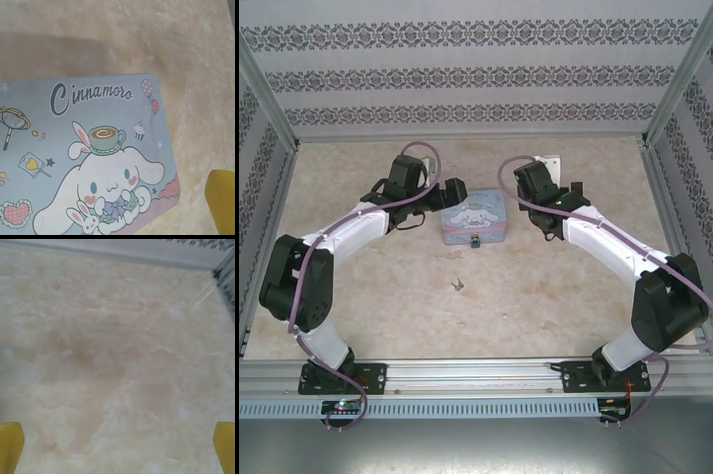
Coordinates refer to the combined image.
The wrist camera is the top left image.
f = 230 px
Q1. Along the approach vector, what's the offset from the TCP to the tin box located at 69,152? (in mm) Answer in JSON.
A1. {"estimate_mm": 58}

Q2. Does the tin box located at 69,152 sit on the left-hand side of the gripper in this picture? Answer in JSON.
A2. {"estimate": true}

